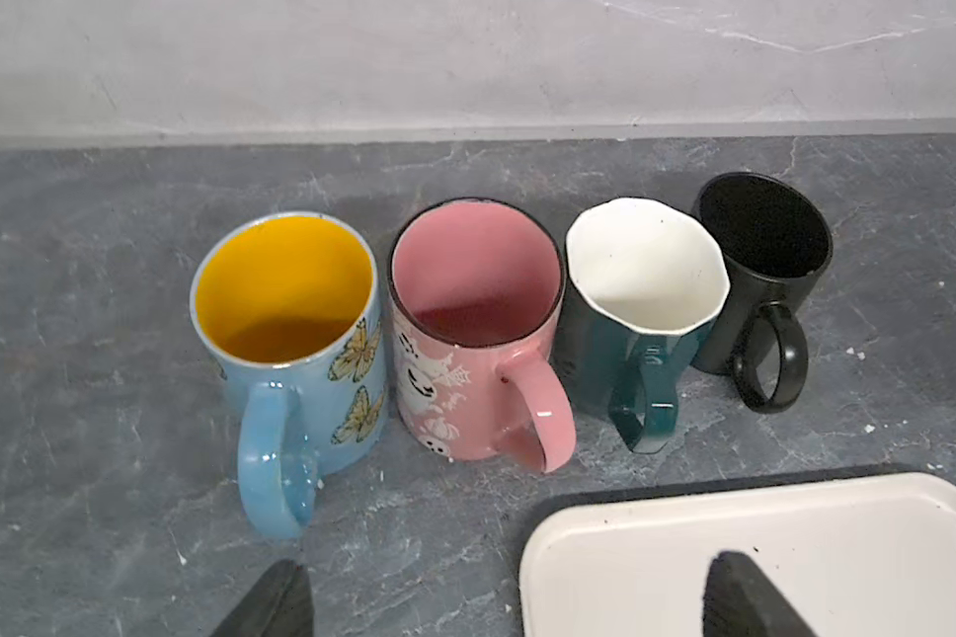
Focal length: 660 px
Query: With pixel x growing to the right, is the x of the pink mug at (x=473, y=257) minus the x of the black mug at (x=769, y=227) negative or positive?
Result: negative
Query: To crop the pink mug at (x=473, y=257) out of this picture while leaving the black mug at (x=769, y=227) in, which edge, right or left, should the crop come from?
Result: left
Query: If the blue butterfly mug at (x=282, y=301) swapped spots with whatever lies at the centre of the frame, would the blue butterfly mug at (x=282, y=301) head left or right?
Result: right
